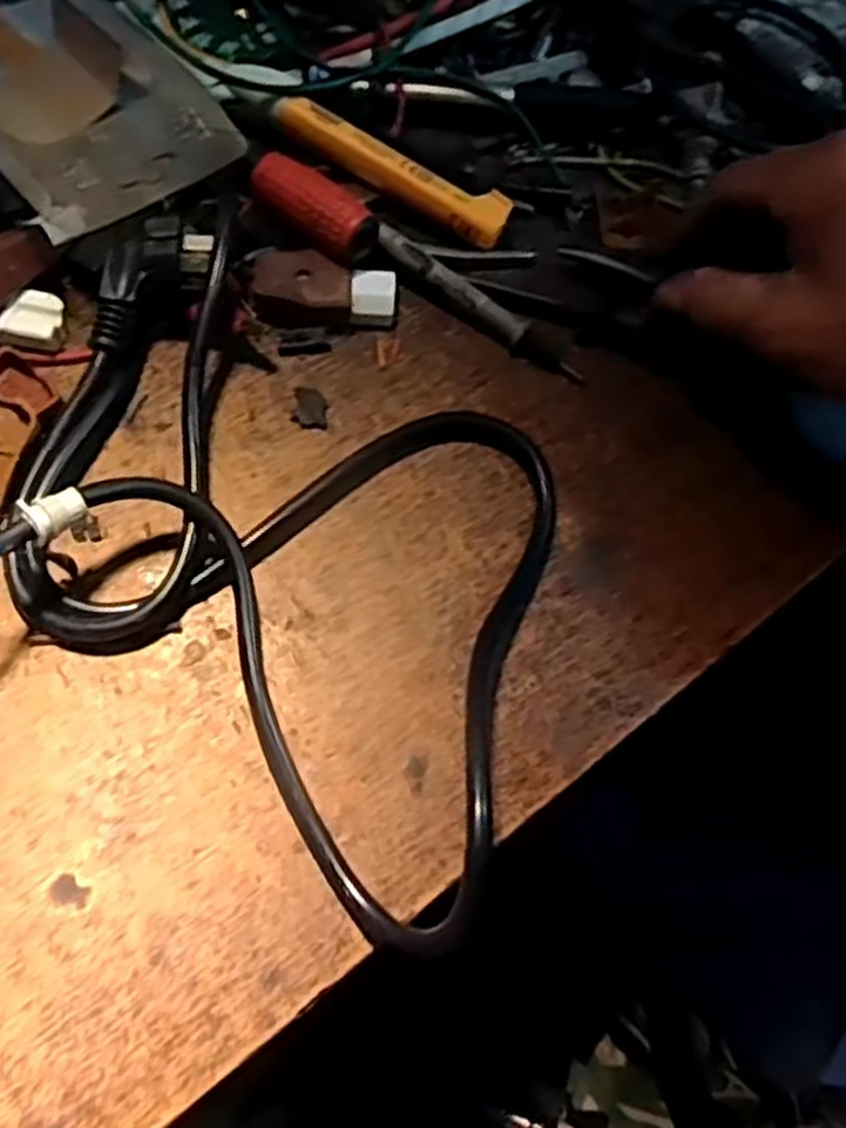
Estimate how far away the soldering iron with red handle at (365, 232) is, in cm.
38.1
